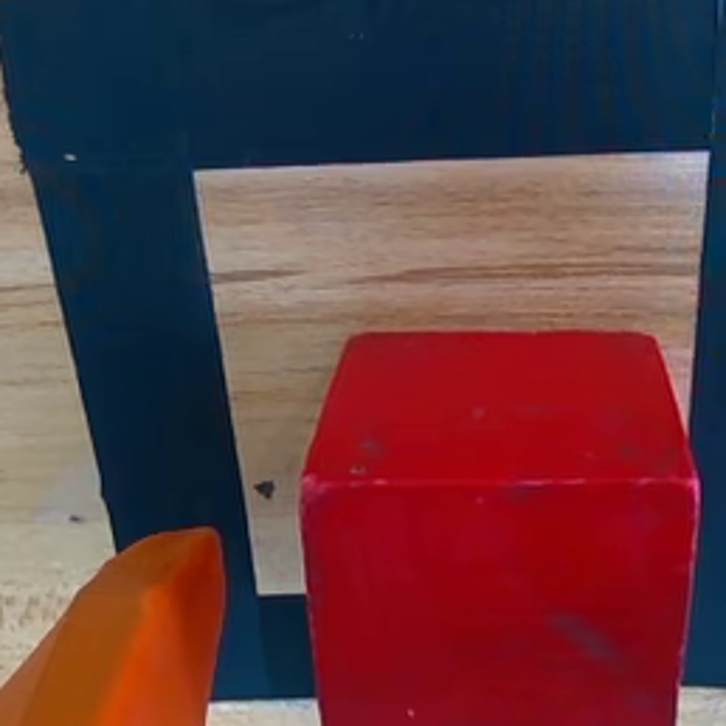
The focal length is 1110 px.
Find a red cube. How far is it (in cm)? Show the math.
Position in the image: (499, 555)
Endpoints: (305, 555), (696, 555)
Apparent size = 696 − 305 = 391 px
True size ≈ 3.8 cm
Distance = focal length × true size ÷ apparent size = 1110 × 3.8 ÷ 391 = 10.8 cm
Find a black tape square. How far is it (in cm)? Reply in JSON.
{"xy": [431, 68], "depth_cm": 12.7}
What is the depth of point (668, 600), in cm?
11.1
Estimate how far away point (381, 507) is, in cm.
10.7
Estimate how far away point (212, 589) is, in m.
0.133
